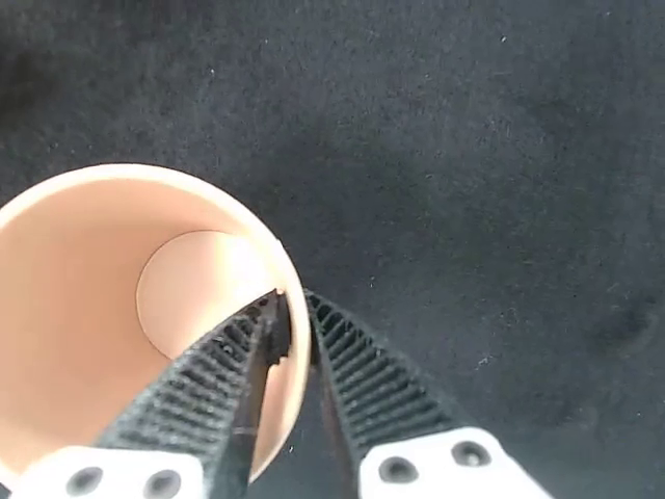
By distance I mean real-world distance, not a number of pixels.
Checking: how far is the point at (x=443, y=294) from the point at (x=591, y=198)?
0.079 meters
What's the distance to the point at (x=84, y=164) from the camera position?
0.172 meters
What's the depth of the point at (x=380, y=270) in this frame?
0.196 meters
